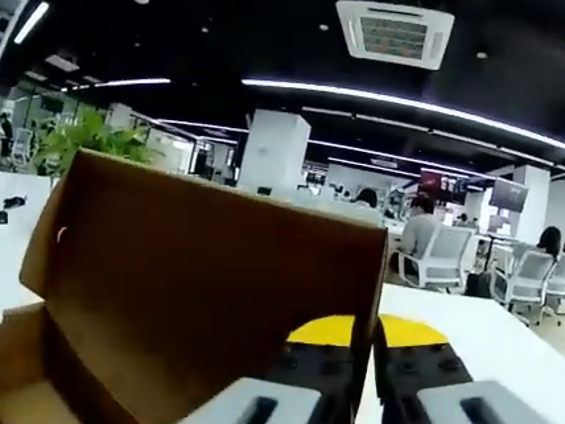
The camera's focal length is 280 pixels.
What's the spatial distance between pixel column 508, row 217 and pixel column 145, row 153 (cm)?

Approx. 364 cm.

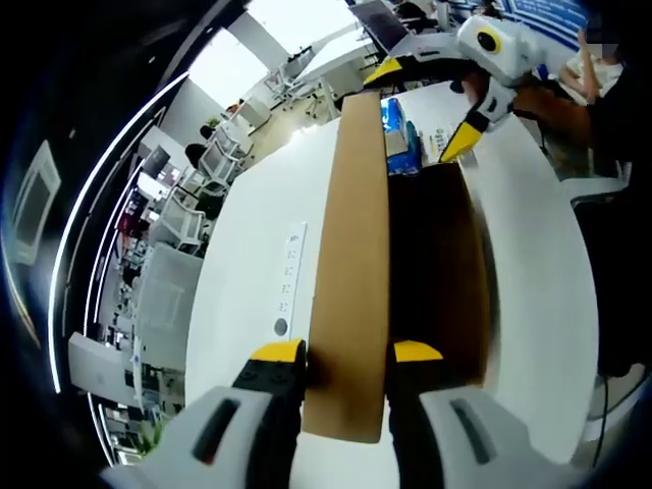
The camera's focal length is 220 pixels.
What's the spatial distance between pixel column 174, row 131 and pixel column 226, row 176 (cm)?

Approx. 332 cm.

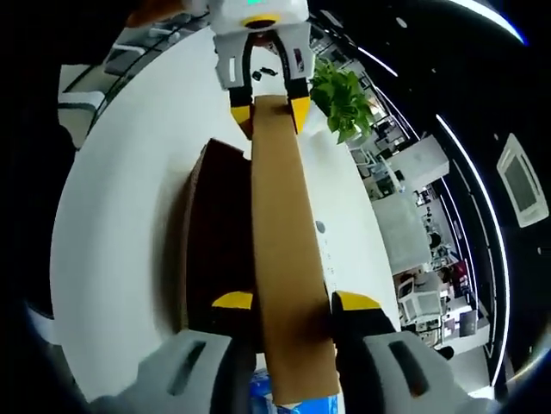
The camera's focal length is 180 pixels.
What's the spatial distance between pixel column 413, row 322 and pixel column 425, row 202 (cm)?

Approx. 416 cm.

